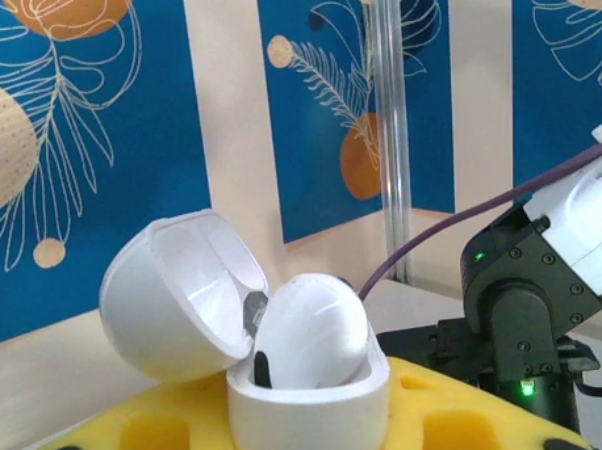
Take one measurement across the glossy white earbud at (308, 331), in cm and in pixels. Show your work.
Real size ≈ 1.5 cm
Endpoints: (256, 331), (368, 331)
Size in pixels = 368 - 256 = 112 px
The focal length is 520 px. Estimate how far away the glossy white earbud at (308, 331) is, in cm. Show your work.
Depth = focal length × real size / size in pixels = 520 × 1.5 / 112 = 7.0 cm
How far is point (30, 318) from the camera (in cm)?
60.9
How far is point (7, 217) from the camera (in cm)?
58.3
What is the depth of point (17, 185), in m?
0.587
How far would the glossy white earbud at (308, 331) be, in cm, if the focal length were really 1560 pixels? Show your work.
Depth = focal length × real size / size in pixels = 1560 × 1.5 / 112 = 20.9 cm
